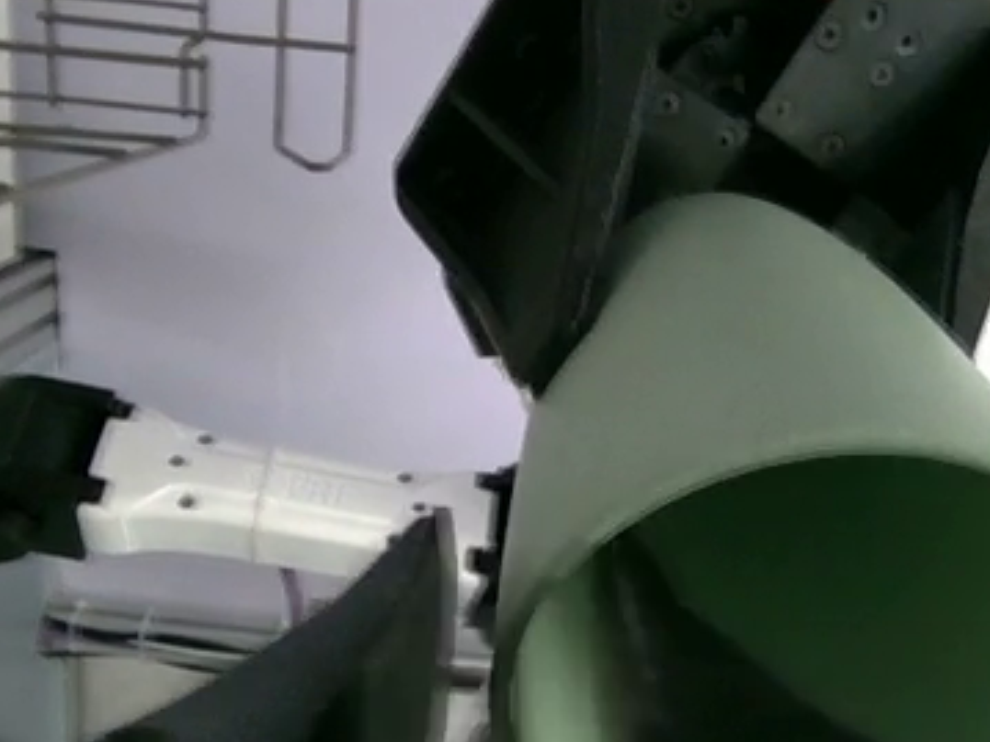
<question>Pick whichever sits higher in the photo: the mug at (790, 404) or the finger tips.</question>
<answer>the mug at (790, 404)</answer>
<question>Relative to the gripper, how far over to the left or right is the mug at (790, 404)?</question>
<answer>29 millimetres right</answer>
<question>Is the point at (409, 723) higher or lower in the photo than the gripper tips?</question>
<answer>lower</answer>
